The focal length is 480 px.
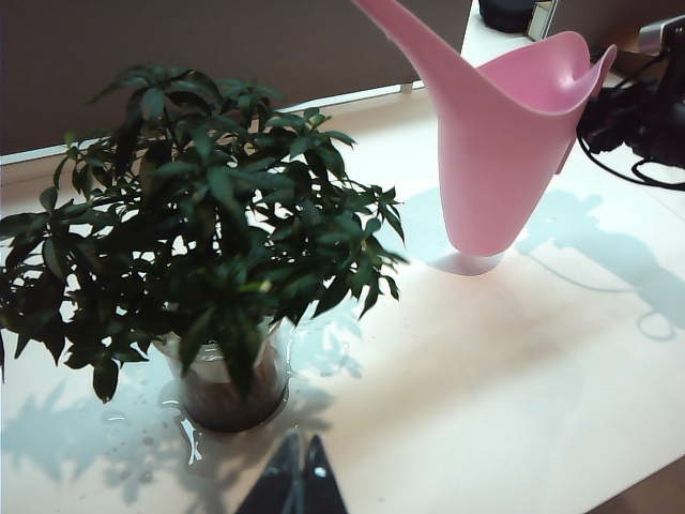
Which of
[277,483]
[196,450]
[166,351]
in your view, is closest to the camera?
[277,483]

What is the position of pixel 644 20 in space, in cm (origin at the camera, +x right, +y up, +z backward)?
(60.2, 48.8, -99.7)

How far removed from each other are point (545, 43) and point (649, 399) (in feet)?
1.265

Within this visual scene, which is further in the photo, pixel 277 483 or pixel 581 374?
pixel 581 374

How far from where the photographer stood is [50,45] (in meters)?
0.608

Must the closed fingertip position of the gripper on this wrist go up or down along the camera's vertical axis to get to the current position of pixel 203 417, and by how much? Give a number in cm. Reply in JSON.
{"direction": "down", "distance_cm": 10.7}

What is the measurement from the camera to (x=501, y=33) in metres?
1.116

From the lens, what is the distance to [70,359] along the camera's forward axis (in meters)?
0.270

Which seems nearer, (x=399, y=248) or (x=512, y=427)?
(x=512, y=427)

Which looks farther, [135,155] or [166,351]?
[166,351]

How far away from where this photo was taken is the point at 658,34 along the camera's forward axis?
1.501 ft

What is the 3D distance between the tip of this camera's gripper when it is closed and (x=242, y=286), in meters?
0.122

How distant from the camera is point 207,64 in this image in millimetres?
706

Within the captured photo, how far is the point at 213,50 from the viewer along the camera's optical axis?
0.696 m

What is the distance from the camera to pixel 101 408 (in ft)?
1.524

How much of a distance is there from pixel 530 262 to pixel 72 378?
540mm

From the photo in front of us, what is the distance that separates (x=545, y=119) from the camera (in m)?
0.427

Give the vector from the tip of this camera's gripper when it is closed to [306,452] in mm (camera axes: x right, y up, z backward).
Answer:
(-32, -141, -353)

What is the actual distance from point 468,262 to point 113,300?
0.451m

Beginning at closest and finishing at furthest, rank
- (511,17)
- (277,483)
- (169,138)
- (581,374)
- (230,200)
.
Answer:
(277,483), (230,200), (169,138), (581,374), (511,17)

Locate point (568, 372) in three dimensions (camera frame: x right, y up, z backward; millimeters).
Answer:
(232, -122, -522)

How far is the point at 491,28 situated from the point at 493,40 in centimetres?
6.2

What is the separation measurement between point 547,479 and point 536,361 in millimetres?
125

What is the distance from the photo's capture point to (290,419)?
1.536 ft

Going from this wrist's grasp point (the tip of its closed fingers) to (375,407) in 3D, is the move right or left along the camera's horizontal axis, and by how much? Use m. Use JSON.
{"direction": "right", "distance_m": 0.032}

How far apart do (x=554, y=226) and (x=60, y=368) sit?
0.625 metres

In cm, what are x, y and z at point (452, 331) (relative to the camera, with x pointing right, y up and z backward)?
(11.4, -8.3, -54.9)
